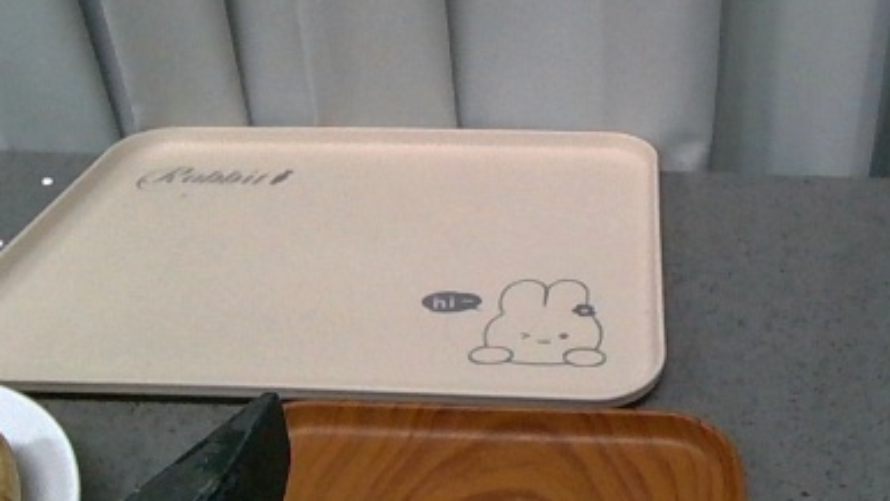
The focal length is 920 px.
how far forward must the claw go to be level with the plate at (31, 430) Something like 20.8 centimetres.
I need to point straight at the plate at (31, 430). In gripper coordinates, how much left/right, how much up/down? Move 23.6 centimetres left and 20.2 centimetres down.
